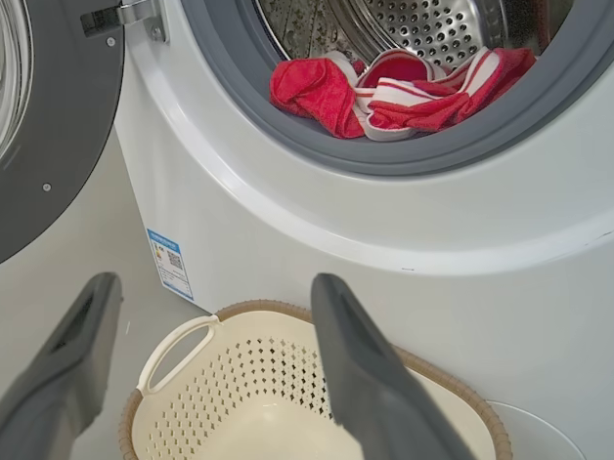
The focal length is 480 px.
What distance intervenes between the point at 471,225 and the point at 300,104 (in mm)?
176

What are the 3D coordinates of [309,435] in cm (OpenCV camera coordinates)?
(0.1, 23.6, 55.8)

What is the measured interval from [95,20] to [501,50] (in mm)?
334

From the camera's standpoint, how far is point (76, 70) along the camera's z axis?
40.8cm

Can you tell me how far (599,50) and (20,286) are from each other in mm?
849

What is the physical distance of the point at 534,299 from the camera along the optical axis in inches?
14.62

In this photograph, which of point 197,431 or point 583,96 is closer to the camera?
point 583,96

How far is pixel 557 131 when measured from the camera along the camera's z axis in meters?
0.33

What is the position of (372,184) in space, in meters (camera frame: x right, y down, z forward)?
(0.051, -0.038, 0.420)

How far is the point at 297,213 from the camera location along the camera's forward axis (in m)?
0.48

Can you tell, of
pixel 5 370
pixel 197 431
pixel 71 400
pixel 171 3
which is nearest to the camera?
pixel 71 400

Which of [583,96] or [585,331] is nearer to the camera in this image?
[583,96]

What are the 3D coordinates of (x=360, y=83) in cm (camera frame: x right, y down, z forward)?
(4.5, -13.3, 45.9)

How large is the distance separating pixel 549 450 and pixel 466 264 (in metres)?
0.18

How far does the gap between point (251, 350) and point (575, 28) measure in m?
0.41

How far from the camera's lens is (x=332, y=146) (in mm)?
423

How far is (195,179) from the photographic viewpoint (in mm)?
519

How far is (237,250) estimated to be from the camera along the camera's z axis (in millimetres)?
548

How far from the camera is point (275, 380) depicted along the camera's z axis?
0.58 m

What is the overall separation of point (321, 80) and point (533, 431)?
0.35m

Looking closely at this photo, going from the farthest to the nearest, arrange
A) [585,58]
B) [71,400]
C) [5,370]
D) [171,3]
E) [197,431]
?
[5,370]
[197,431]
[171,3]
[585,58]
[71,400]

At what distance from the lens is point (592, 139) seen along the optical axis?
0.32m

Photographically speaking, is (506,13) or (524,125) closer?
(524,125)
